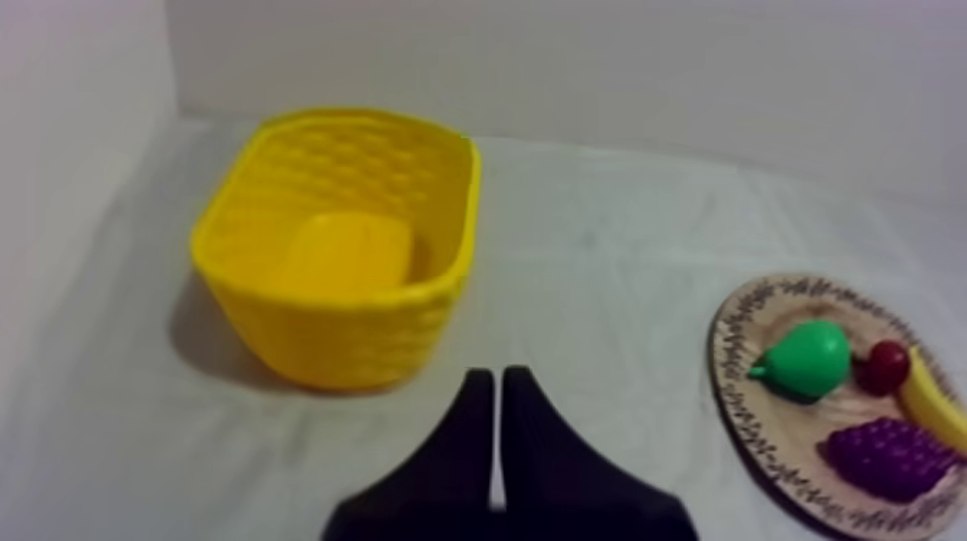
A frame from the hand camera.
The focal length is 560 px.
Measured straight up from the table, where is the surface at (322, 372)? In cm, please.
3.5 centimetres
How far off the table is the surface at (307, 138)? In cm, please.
9.6 centimetres
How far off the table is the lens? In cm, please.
35.4 centimetres
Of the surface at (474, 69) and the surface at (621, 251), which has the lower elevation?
the surface at (621, 251)
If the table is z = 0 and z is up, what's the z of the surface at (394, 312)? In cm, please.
10.3 centimetres
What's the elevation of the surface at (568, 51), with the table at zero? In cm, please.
12.5 centimetres
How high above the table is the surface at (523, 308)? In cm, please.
0.0 centimetres
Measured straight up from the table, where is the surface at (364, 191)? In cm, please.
3.4 centimetres
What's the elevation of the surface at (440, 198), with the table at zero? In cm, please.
5.0 centimetres
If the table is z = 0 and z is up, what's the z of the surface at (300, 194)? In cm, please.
4.0 centimetres
